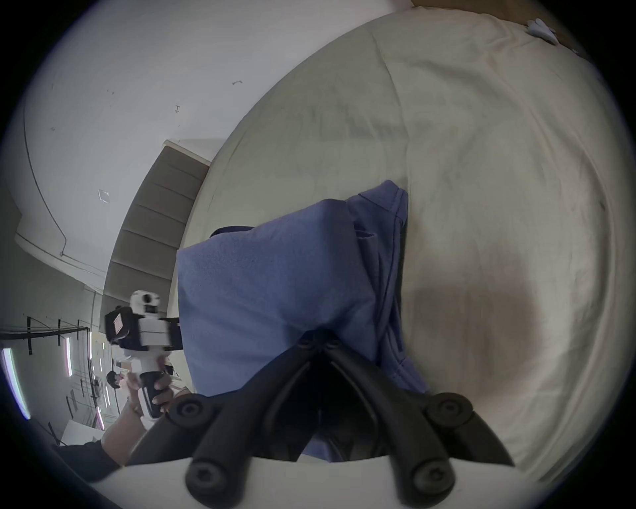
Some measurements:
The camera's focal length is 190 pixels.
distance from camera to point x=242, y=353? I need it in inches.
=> roughly 4.9 inches
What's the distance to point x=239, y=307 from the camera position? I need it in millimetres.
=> roughly 119 millimetres
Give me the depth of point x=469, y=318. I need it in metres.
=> roughly 0.061 metres
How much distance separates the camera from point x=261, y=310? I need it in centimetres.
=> roughly 11.2 centimetres
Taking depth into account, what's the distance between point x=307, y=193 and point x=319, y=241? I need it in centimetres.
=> roughly 8.5 centimetres
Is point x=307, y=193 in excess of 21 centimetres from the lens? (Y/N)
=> N
